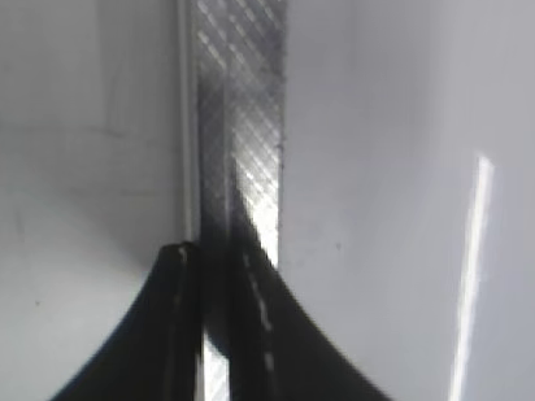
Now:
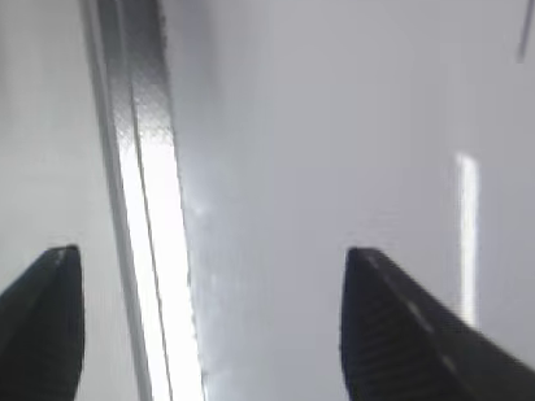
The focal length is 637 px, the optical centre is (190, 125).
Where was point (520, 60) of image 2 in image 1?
out of view
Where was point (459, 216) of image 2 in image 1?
out of view
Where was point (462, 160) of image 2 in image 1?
out of view
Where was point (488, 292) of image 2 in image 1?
out of view
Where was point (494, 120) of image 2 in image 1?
out of view
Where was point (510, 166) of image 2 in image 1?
out of view
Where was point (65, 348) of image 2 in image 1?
on the gripper
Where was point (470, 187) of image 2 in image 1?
out of view
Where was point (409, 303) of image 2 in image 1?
on the gripper
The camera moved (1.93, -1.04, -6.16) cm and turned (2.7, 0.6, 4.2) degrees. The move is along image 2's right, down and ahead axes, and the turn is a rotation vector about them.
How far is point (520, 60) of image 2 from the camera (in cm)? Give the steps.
In image 1: out of view, so can't triangulate
Depth by eye ≈ 19.6 cm
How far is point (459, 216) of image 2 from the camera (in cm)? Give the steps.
In image 1: out of view, so can't triangulate
Depth by eye ≈ 20.7 cm
